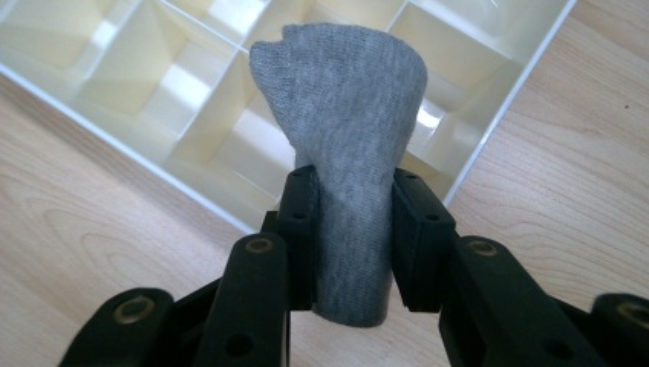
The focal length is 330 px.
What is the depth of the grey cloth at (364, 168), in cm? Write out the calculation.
Physical size ~ 6.8 cm
Endpoints: (326, 25), (390, 265)
Size in the image = sqrt((390 - 326)**2 + (265 - 25)**2) = 248 px
Depth = focal length * physical size / size in the image = 330 * 6.8 / 248 = 9.0 cm
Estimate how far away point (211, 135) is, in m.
0.188
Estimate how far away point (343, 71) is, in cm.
9.2
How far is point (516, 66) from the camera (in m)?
0.141
